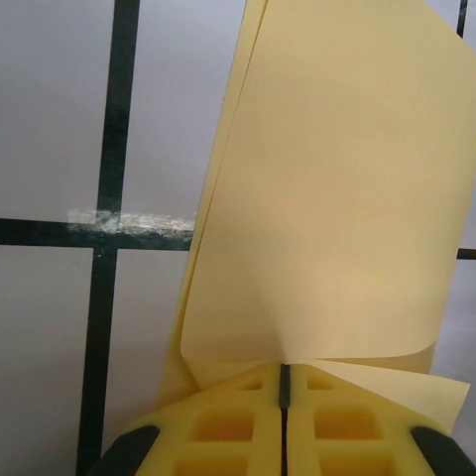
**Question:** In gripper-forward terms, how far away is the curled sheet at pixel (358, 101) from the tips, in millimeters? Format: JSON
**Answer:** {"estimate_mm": 37}

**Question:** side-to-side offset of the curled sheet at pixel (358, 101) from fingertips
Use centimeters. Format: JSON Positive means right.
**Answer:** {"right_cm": 1.9}

